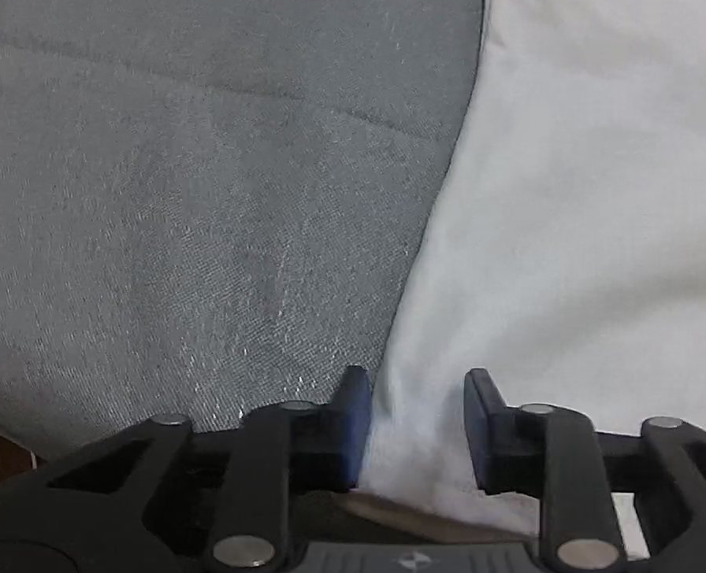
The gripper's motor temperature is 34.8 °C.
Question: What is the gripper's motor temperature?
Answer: 34.8 °C

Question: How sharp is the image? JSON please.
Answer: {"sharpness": "somewhat soft and grainy"}

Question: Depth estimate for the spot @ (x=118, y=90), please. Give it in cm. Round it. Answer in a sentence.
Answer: From the lens, the spot @ (x=118, y=90) is about 22 centimeters away.

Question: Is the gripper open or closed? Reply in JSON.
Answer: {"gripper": "open"}

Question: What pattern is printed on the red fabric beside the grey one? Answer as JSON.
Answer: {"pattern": null, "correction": "the fabric beside the grey one is white and plain, not red"}

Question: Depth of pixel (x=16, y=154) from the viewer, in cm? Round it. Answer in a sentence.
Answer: The range from the camera to pixel (x=16, y=154) is 21 centimeters.

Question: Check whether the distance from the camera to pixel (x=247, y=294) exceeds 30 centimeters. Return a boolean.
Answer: False

